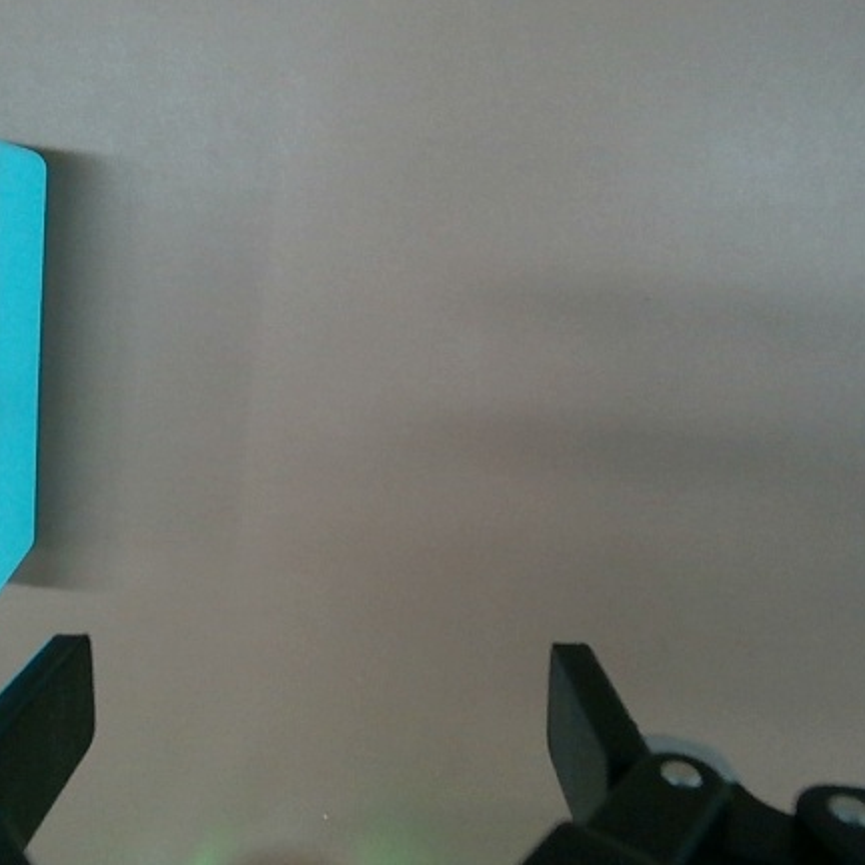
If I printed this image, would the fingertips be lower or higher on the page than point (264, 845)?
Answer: higher
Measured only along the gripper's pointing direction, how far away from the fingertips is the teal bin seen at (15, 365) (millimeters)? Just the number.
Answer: 359
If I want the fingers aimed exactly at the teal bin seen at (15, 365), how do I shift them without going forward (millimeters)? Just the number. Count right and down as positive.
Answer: [-229, -49]
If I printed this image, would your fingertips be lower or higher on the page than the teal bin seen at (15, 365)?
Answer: lower
